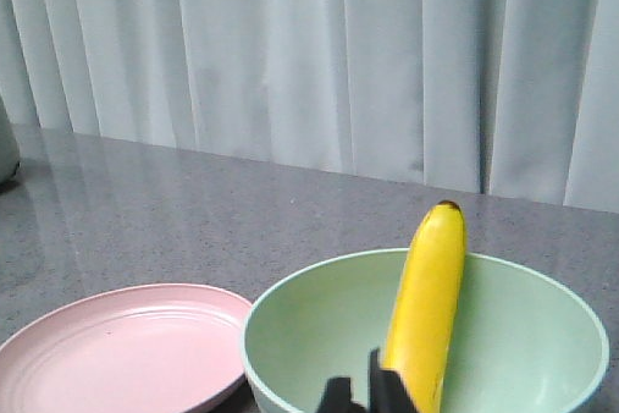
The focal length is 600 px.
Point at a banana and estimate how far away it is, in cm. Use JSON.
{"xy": [426, 299], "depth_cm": 38.1}
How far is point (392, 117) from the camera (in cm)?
84.5
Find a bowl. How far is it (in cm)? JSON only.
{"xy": [530, 348], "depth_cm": 38.6}
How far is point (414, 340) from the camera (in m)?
0.372
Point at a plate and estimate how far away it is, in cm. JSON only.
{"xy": [120, 367], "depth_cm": 46.5}
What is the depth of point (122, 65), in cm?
108.5
